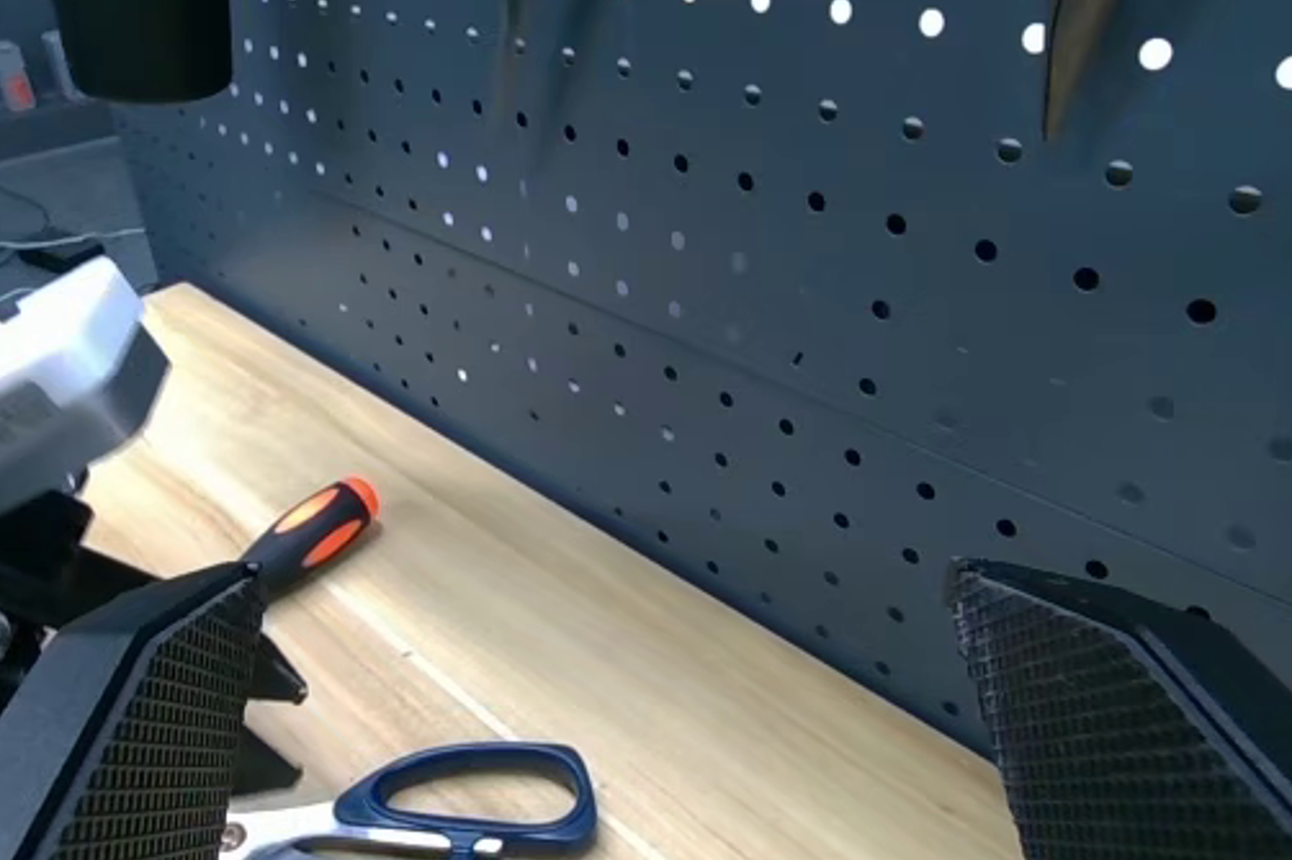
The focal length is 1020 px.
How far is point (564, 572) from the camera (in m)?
0.437
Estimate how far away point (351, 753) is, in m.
0.370
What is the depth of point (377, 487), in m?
0.490
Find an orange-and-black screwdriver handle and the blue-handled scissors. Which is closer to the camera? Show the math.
Orange-and-black screwdriver handle: pixel (328, 523), depth: about 42.5 cm
Blue-handled scissors: pixel (266, 845), depth: about 32.2 cm
Compare the depths: 32.2 < 42.5
Answer: blue-handled scissors
